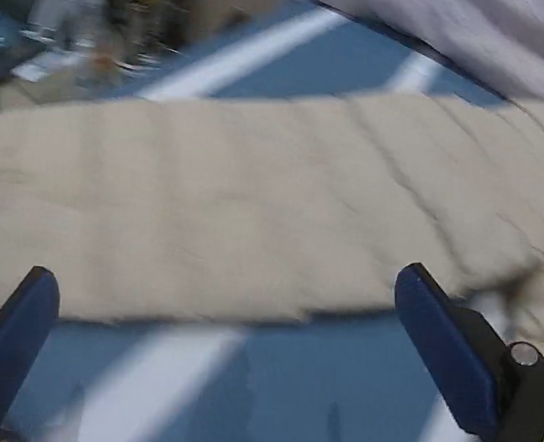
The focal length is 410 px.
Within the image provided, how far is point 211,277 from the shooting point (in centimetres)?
18.2

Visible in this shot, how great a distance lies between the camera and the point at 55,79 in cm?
65.5

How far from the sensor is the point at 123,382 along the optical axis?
15.2 centimetres

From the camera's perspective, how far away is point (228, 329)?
0.181 metres

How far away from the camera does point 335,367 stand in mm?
182

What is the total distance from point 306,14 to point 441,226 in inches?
12.89

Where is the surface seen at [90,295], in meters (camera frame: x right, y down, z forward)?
(-0.076, 0.034, 0.160)

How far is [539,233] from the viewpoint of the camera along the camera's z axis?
0.209 metres

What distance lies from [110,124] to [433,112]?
0.756 feet

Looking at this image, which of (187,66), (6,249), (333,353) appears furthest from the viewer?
(187,66)

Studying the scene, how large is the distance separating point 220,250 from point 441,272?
114 millimetres

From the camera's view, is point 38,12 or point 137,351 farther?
point 38,12

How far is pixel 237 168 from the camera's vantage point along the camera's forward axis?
224 millimetres

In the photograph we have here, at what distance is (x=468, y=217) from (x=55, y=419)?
0.226 m

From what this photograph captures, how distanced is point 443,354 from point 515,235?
0.156 meters

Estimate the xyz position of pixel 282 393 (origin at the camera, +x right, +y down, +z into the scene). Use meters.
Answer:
(0.006, 0.076, 0.169)

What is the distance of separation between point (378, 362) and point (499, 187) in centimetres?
13.8

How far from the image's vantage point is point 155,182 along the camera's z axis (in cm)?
20.0

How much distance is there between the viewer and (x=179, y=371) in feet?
0.533

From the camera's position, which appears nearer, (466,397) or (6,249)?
(466,397)

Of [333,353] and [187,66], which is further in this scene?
[187,66]

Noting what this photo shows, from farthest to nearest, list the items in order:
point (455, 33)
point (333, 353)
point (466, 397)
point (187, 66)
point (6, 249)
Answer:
1. point (455, 33)
2. point (187, 66)
3. point (333, 353)
4. point (6, 249)
5. point (466, 397)

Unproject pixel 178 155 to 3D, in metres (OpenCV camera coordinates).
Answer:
(-0.051, -0.035, 0.215)
